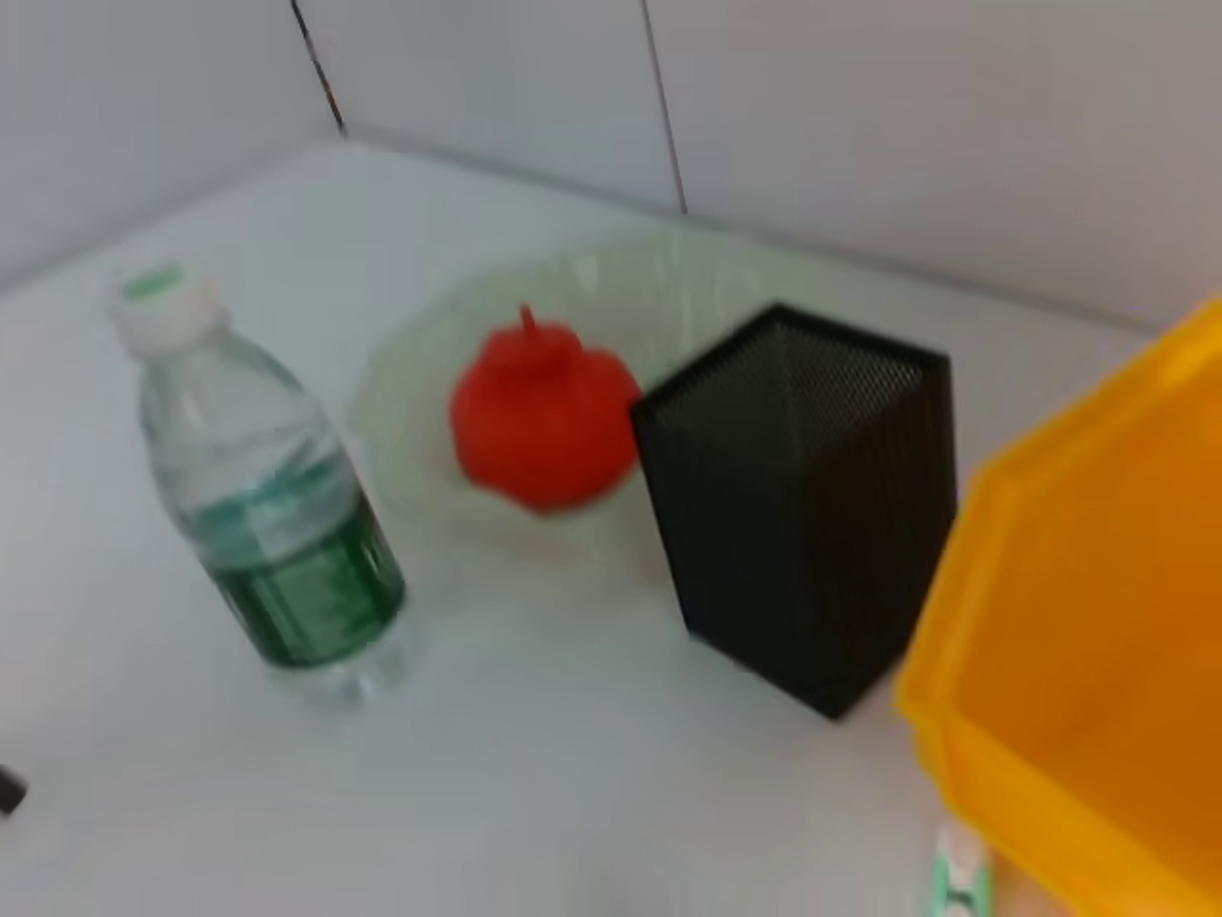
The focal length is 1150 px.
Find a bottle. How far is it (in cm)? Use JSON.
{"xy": [270, 505], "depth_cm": 38.5}
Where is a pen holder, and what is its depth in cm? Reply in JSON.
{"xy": [802, 505], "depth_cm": 32.3}
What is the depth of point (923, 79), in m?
0.522
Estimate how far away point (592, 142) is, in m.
0.732
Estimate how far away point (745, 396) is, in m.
0.398
